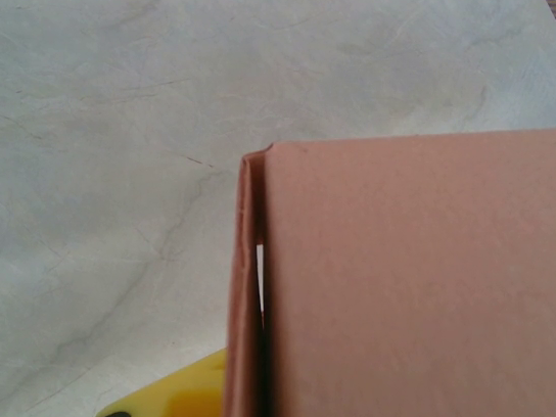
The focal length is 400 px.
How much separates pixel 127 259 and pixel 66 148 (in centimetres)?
7.4

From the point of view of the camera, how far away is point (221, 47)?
302mm

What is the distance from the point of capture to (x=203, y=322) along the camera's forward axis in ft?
0.77

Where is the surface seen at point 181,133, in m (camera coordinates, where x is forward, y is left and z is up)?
(0.266, 0.064, 0.050)

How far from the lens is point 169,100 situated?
10.61 inches

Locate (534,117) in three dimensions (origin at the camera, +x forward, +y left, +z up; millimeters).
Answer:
(476, -301, 107)

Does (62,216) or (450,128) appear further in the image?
(450,128)

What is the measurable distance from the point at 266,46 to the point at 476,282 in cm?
29.6

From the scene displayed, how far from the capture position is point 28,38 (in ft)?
0.79

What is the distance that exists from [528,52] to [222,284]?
1.664ft

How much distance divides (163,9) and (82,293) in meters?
0.21

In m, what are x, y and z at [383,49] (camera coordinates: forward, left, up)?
(0.387, -0.101, 0.152)

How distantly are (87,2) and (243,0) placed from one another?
12.1cm

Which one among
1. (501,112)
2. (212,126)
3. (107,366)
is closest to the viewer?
(107,366)

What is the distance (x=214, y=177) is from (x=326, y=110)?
119mm

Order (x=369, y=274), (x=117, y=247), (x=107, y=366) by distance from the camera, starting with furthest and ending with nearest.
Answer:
(x=117, y=247) > (x=107, y=366) > (x=369, y=274)

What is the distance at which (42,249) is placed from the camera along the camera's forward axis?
0.21 metres

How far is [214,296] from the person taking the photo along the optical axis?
0.799 ft

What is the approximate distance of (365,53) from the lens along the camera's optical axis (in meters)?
0.37

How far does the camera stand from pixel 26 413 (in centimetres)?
18.6

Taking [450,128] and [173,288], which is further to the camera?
[450,128]

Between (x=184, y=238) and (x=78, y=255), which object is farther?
(x=184, y=238)

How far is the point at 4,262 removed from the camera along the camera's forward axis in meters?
0.20
